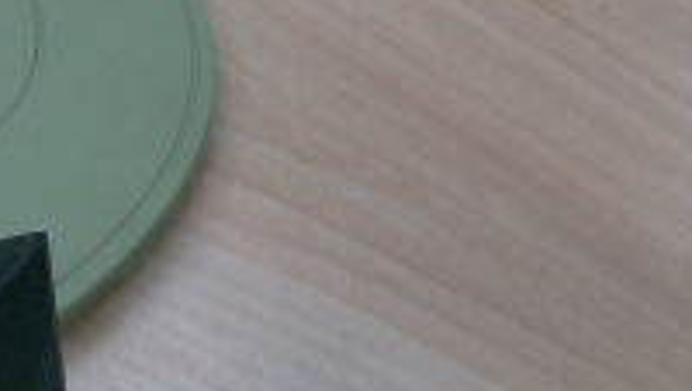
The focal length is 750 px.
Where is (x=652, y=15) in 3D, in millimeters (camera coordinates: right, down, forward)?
(94, -55, 233)

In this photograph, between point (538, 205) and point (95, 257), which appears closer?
point (95, 257)

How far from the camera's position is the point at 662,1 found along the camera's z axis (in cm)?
23.7

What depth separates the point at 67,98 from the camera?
16.9 centimetres

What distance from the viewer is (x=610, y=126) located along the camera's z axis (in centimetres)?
20.8

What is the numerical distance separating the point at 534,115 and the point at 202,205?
0.305 feet

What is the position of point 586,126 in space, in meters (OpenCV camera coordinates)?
(0.065, -0.019, 0.206)

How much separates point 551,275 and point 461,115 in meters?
0.048

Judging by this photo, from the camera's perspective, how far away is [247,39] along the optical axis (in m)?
0.198

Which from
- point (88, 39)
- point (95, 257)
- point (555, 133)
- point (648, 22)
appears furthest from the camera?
point (648, 22)

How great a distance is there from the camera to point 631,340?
0.177 meters

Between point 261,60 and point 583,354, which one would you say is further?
point 261,60

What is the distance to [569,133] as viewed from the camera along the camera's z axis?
204mm

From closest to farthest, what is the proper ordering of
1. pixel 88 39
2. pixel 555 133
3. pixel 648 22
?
1. pixel 88 39
2. pixel 555 133
3. pixel 648 22

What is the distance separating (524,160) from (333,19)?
0.210ft

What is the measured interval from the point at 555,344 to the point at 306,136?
0.252 ft

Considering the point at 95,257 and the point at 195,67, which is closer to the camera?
the point at 95,257

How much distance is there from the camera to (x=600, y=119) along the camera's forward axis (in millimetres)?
208

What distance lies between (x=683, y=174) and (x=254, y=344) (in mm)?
125

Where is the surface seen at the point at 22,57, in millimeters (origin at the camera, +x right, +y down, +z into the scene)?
(-74, -32, 171)

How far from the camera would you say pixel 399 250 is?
0.577 ft

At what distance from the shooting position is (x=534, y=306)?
0.577 feet

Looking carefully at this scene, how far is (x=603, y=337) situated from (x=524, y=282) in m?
0.022
